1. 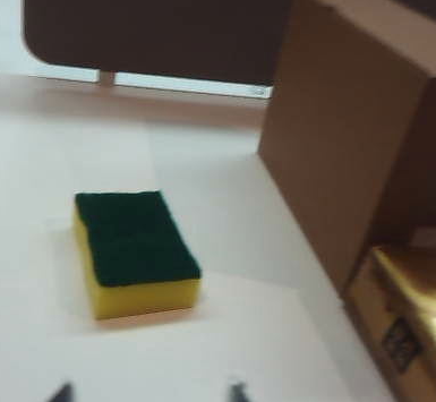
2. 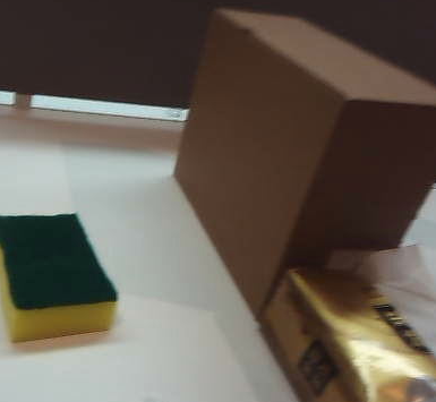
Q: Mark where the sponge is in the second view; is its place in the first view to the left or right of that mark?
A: right
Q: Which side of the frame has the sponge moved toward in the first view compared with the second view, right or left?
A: right
